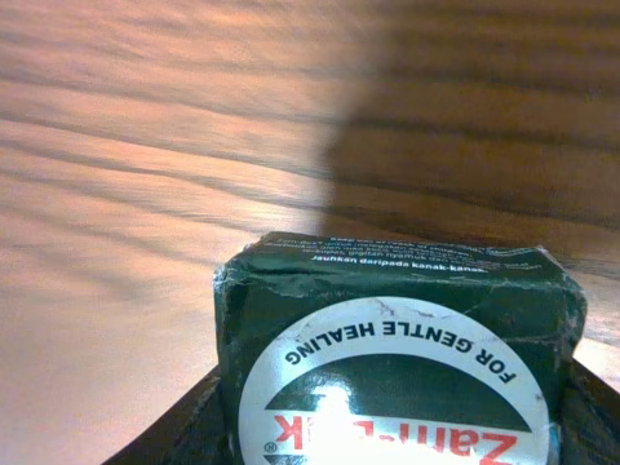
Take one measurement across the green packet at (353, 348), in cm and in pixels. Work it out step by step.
Actual size ~ 6.1 cm
Endpoints: (218, 348), (572, 348)
Apparent size = 572 - 218 = 354 px
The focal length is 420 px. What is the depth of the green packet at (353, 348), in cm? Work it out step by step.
Depth = focal length * actual size / apparent size = 420 * 6.1 / 354 = 7.2 cm
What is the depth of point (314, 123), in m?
0.111
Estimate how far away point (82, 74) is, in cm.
12.4
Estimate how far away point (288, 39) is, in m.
0.106
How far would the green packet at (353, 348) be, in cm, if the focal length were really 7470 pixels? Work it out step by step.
Depth = focal length * actual size / apparent size = 7470 * 6.1 / 354 = 128.7 cm
